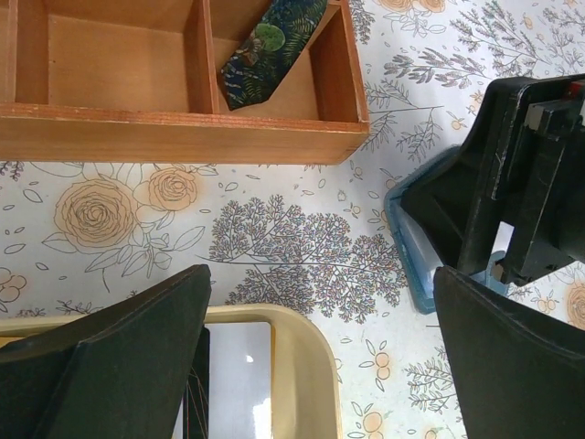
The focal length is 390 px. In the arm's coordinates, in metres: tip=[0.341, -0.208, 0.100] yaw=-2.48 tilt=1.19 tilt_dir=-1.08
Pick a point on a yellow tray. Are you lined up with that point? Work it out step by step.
Yellow tray: pixel (305, 392)
Where the gripper would land if lowered vertically: (265, 296)
Gap right in the picture ~ 0.021 m
Gap up in the picture ~ -0.052 m
Picture right, in the arm's axes = (cos(yaw), sin(yaw)) = (cos(-2.48), sin(-2.48)) = (-0.789, -0.614)
Picture up, in the arm's axes = (-sin(yaw), cos(yaw)) = (0.614, -0.789)
Move = gap right * picture right + gap up * picture up = 0.021 * (-0.789, -0.614) + (-0.052) * (0.614, -0.789) = (-0.048, 0.028) m
New position = tip + move = (0.341, -0.208) + (-0.048, 0.028) = (0.293, -0.180) m
Length of the move = sqrt((-0.048)**2 + 0.028**2) = 0.056 m
Lined up (within 0.02 m)? 0.056 >= 0.02, so no
